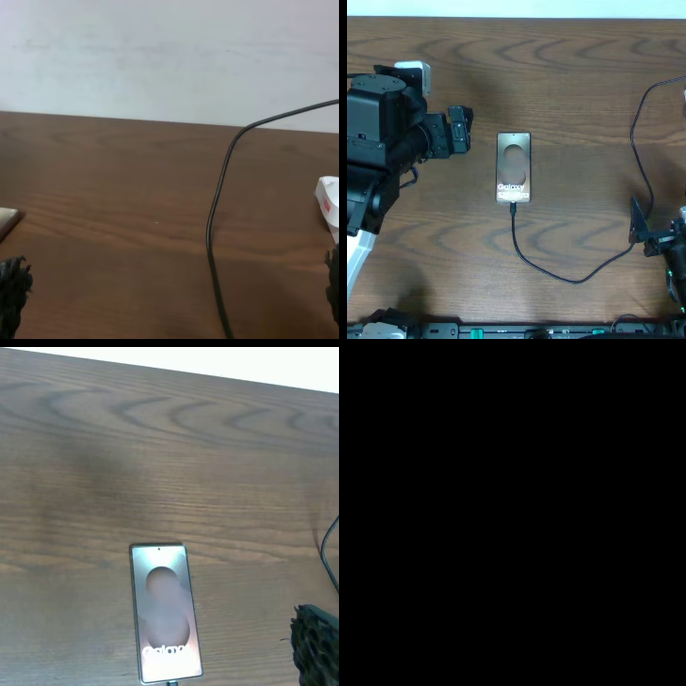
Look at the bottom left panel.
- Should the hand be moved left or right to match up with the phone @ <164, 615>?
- Right.
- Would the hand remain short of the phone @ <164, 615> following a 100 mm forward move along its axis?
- Yes.
